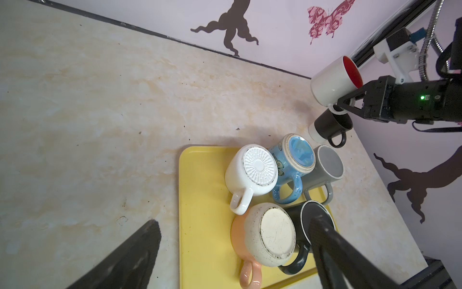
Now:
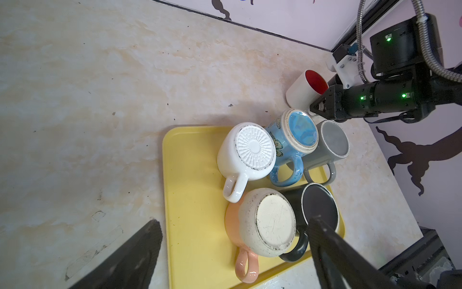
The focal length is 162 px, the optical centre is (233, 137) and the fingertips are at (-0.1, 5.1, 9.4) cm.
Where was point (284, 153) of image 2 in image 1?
[285, 172]
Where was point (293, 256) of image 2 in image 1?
[294, 268]
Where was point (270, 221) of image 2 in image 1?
[272, 232]
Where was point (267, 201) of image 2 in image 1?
[270, 214]
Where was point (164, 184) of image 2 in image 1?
[179, 196]
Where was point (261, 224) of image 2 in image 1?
[264, 234]
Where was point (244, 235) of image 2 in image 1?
[249, 244]
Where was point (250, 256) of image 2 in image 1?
[254, 267]
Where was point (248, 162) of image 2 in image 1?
[253, 179]
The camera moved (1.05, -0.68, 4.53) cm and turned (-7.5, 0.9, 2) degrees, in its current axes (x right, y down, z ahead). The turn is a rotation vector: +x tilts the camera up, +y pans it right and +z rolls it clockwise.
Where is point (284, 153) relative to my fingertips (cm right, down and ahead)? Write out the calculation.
Same point in image 1: (285, 172)
Lens distortion: small
With the camera's turn undone = (285, 172) rotated by (7.5, -0.9, -2) degrees = (282, 148)
Shift in y = 148 − 153 = -5 px, too small to triangulate
Depth by eye ≈ 29.3 cm
Right of the camera ≈ 9.1 cm
Down from the camera ≈ 2.7 cm
From the fingertips = (right, down, depth) − fingertips = (9.1, 2.7, 29.3) − (-0.1, 5.1, 9.4) = (9.2, -2.4, 19.9) cm
Between the fingers? no
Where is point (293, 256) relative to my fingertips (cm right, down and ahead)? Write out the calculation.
Same point in image 1: (294, 268)
Lens distortion: small
With the camera's turn undone = (294, 268) rotated by (7.5, -0.9, -2) degrees = (290, 234)
Shift in y = 234 − 256 = -22 px
Pixels from centre = 234 − 137 = 97 px
Depth = (focal length × move down − pixels from centre × move ahead) ÷ shift = (162 × (-0.68) − 97 × 4.53) ÷ (-22) = (-110.16 − 439.41) ÷ (-22) = -549.57 ÷ (-22) = 25.0 cm
Right of the camera ≈ 9.3 cm
Down from the camera ≈ 17.2 cm
From the fingertips = (right, down, depth) − fingertips = (9.3, 17.2, 25.0) − (-0.1, 5.1, 9.4) = (9.4, 12.1, 15.6) cm
Between the fingers? no
